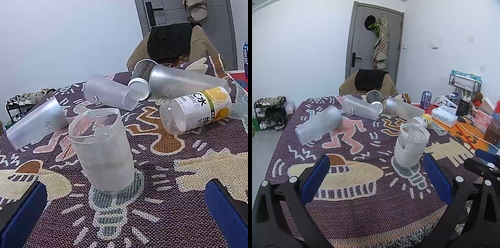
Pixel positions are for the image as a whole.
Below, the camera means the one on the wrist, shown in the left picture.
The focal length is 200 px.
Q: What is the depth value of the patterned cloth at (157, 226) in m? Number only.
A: 0.207
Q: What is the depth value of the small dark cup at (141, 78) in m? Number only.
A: 0.528
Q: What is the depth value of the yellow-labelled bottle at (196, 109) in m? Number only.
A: 0.331
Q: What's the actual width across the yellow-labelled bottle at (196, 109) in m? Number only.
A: 0.061
